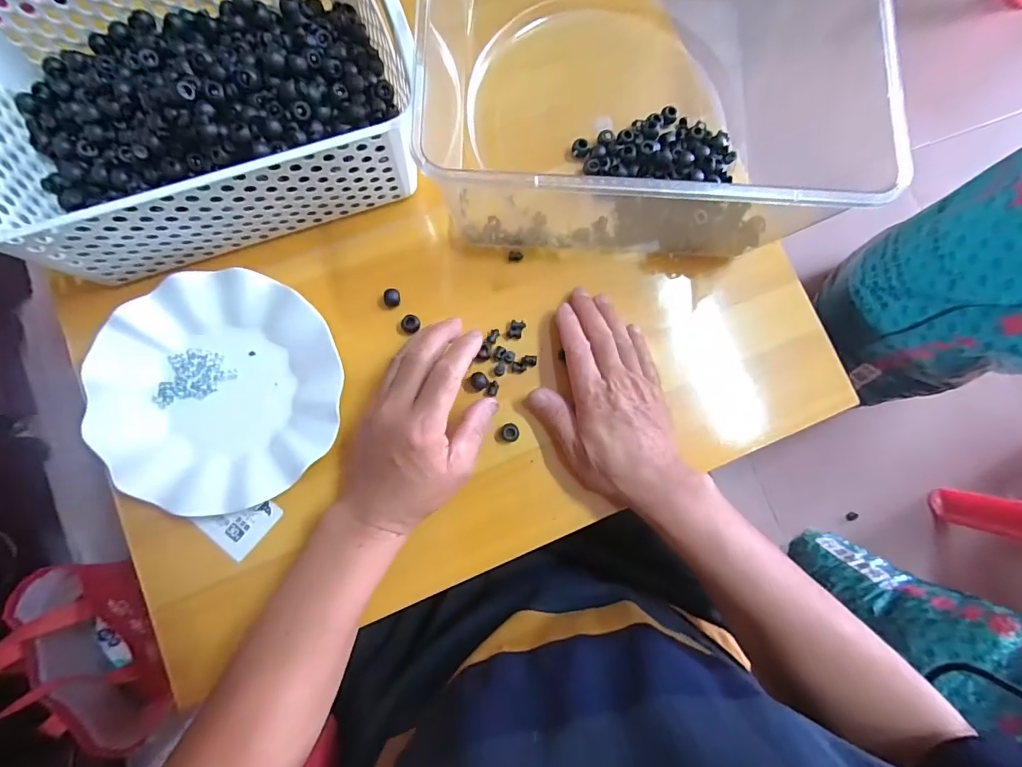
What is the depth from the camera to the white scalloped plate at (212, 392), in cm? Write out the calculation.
Edges: (80, 378), (344, 378)
Physical size parallel to the image plane ≈ 20.7 cm
Apparent size = 344 - 80 = 264 px
Focal length ≈ 470 px
Distance from the camera = focal length × physical size / apparent size = 470 × 20.7 / 264 = 36.9 cm
